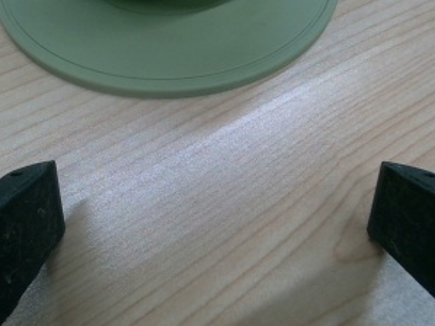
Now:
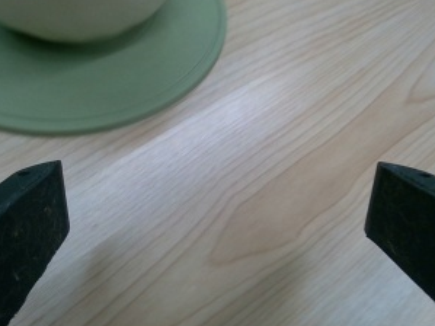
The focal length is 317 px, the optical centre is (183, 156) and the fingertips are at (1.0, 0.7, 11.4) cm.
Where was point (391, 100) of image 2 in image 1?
out of view
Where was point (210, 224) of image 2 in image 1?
[332, 212]
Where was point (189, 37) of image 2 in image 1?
out of view
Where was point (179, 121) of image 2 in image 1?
[289, 89]
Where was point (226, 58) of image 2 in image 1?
[339, 20]
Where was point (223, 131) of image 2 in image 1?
[342, 103]
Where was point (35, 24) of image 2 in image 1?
out of view
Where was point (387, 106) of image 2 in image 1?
out of view
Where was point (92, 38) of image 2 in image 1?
out of view
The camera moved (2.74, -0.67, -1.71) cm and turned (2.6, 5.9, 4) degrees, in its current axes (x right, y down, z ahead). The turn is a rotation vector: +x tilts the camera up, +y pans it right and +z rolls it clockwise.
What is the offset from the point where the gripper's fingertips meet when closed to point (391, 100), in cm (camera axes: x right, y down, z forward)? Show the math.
In image 1: out of view, so can't triangulate
Estimated depth ≈ 15.5 cm
Right of the camera = (x - centre x) × depth / focal length = (391 - 183) × 15.5 / 317 = 10.2 cm
Down from the camera = (y - centre y) × depth / focal length = (100 - 156) × 15.5 / 317 = -2.7 cm
From the fingertips = (right, down, depth) - fingertips = (10.2, -2.7, 15.5) - (1.0, 0.7, 11.4) = (9.2, -3.4, 4.1) cm
Would the fingertips close on that exact spot? no
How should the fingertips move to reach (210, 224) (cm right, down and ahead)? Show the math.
In image 1: (332, 212)
Lens distortion: small
With the camera's turn undone = (332, 212) rotated by (-2.6, -5.9, -4) degrees = (299, 215)
Shift in x = 299 - 210 = 89 px
Pixels from centre = 299 - 183 = 116 px
Depth = (focal length × move right - pixels from centre × move ahead) / shift = (317 × 2.74 - 116 × (-1.71)) / 89 = (868.58 - (-198.36)) / 89 = 1066.94 / 89 = 12.0 cm
Right of the camera = (x - centre x) × depth / focal length = (210 - 183) × 12.0 / 317 = 1.0 cm
Down from the camera = (y - centre y) × depth / focal length = (224 - 156) × 12.0 / 317 = 2.6 cm
From the fingertips = (right, down, depth) - fingertips = (1.0, 2.6, 12.0) - (1.0, 0.7, 11.4) = (0.0, 1.9, 0.6) cm
Would the fingertips close on that exact spot? no
